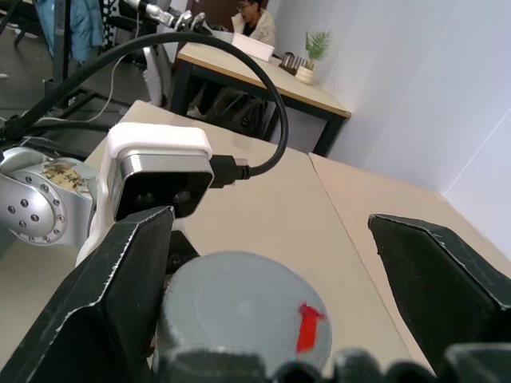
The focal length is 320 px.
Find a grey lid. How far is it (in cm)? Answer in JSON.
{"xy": [236, 301], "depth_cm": 7.9}
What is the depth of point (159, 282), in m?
0.081
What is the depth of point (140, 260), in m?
0.070
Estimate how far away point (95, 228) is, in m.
0.183
